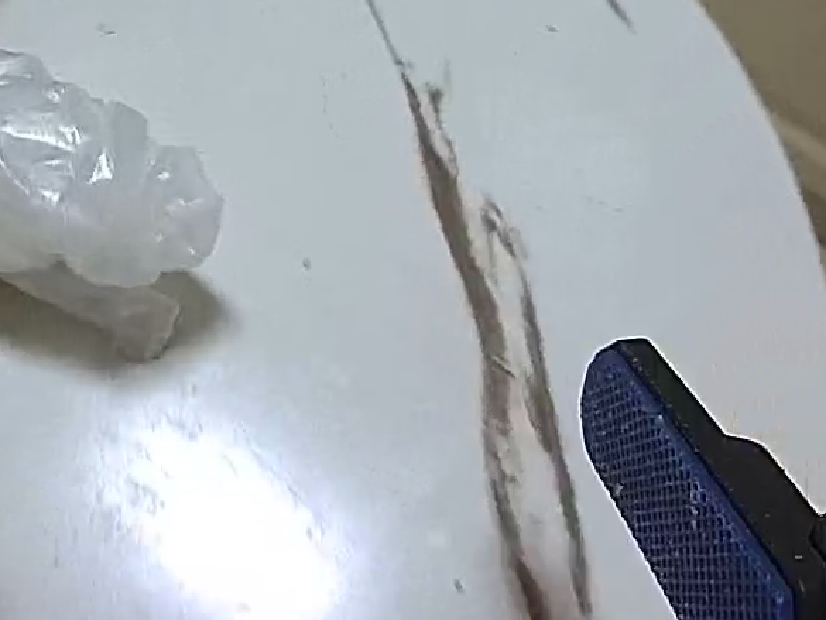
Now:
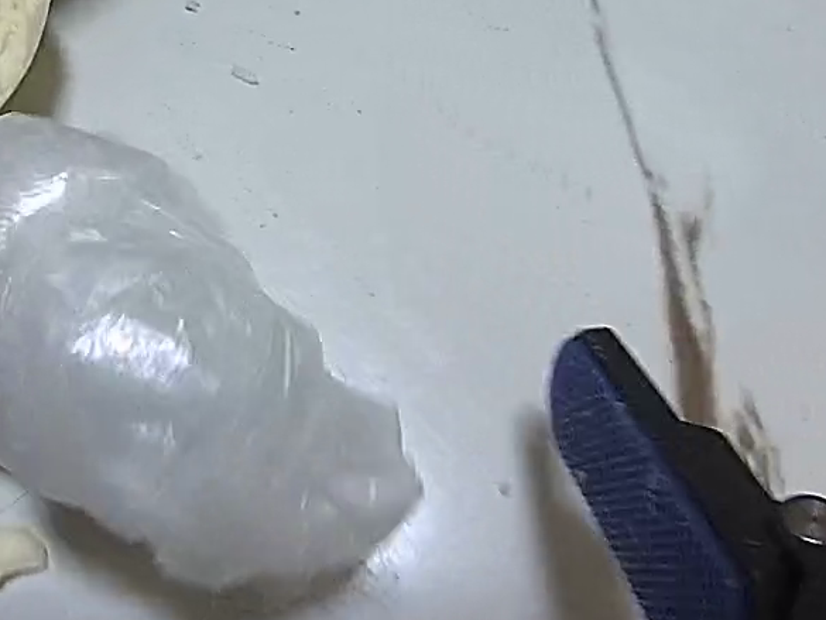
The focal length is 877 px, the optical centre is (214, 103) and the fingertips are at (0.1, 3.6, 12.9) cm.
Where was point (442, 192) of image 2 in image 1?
[249, 89]
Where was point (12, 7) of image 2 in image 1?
out of view
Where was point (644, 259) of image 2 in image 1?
[400, 116]
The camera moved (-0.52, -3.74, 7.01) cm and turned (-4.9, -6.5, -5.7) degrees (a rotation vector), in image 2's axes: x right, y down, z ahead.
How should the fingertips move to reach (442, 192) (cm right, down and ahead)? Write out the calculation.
Match in image 1: (249, 89)
Lens distortion: small
Without the rotation = (249, 89) rotated by (4.9, 6.5, 5.7) degrees = (355, 22)
Disparity in y = 22 - 192 = -170 px
Pixels from centre = 22 - 103 = -81 px
Depth = (focal length * move down - pixels from centre * move ahead) / disparity = (877 * (-3.74) - (-81) * 7.01) / (-170) = (-3279.98 - (-567.81)) / (-170) = -2712.17 / (-170) = 16.0 cm
Right of the camera ~ 4.3 cm
Down from the camera ~ 1.7 cm
From the fingertips = (right, down, depth) - fingertips = (4.3, 1.7, 16.0) - (0.1, 3.6, 12.9) = (4.2, -1.9, 3.1) cm
If I closed now, would that point be between the fingertips? no
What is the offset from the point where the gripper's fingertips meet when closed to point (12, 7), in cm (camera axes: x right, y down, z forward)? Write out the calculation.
Match in image 1: out of view, so can't triangulate
Estimated depth ~ 15.8 cm
Right of the camera = (x - centre x) * depth / focal length = (12 - 214) * 15.8 / 877 = -3.6 cm
Down from the camera = (y - centre y) * depth / focal length = (7 - 103) * 15.8 / 877 = -1.7 cm
From the fingertips = (right, down, depth) - fingertips = (-3.6, -1.7, 15.8) - (0.1, 3.6, 12.9) = (-3.7, -5.3, 2.9) cm
If I closed now, would that point be between the fingertips? no
